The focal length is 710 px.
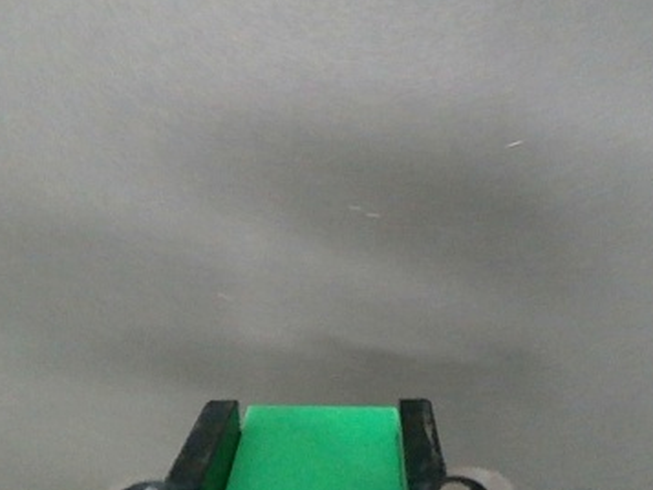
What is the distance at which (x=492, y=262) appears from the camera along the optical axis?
225 mm

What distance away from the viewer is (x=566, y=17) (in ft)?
0.656

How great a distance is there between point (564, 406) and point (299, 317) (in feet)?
0.314

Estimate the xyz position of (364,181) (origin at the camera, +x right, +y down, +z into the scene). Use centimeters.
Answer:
(1.2, -2.0, 21.7)

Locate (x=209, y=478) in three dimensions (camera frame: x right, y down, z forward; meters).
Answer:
(-0.021, 0.043, 0.134)

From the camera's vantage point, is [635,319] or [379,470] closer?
[379,470]

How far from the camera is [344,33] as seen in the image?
20.3 centimetres

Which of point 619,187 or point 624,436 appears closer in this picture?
point 619,187

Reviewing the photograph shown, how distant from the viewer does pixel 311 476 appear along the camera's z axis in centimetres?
14.0

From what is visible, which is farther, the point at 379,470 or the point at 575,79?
the point at 575,79

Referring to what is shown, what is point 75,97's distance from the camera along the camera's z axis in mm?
211

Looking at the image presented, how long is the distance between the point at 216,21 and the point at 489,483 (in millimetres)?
162

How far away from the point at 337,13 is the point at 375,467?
0.126 meters

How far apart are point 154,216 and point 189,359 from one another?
4.9 cm

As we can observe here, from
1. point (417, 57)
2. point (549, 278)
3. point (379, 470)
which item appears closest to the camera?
point (379, 470)

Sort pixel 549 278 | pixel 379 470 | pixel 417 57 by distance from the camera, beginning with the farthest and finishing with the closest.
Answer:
pixel 549 278 → pixel 417 57 → pixel 379 470

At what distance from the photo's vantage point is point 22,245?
226mm

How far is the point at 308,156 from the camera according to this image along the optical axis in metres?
0.215

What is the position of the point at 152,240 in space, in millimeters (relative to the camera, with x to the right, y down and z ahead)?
(-54, -2, 225)

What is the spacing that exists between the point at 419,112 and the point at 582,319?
8.8 centimetres

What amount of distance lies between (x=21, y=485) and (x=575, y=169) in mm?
214

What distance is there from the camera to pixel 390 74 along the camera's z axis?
0.678 ft

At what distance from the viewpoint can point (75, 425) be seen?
24.5 centimetres
